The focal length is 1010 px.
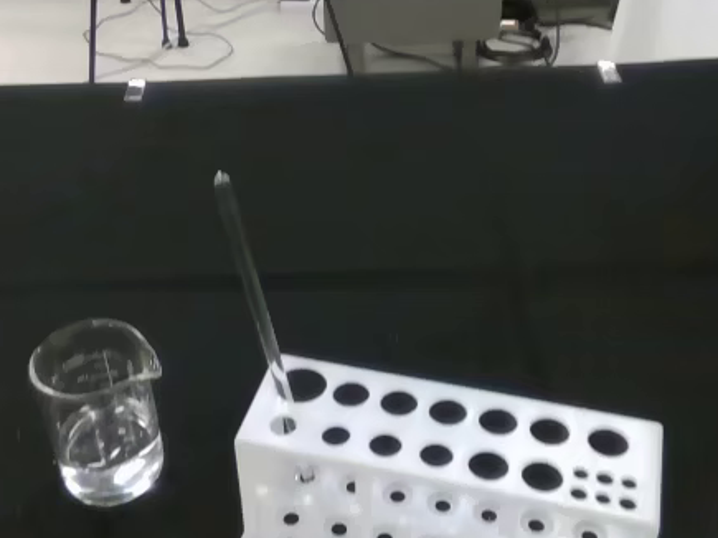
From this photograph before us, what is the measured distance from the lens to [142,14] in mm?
2907

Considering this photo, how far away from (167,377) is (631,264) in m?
0.377

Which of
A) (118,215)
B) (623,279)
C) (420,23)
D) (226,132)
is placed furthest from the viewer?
(420,23)

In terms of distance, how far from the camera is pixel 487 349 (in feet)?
2.433

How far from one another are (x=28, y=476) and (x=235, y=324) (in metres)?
0.186

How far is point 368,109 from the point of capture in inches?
39.84

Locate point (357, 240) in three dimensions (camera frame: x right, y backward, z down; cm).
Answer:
(-0.1, -84.5, -2.4)

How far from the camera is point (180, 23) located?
2754 mm

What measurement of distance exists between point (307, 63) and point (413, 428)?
220.6 cm

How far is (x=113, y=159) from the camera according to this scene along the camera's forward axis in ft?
3.105

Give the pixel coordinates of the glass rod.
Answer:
[250, 292]

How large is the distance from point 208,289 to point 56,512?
0.731ft

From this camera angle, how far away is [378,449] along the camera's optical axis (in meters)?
0.559

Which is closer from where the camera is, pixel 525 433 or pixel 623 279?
pixel 525 433

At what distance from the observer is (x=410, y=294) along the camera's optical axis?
79.0 cm

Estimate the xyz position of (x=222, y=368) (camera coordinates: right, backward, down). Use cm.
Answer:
(-9.9, -72.7, 7.2)

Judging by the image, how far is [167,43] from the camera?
2.757 m

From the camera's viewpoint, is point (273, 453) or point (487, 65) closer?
point (273, 453)
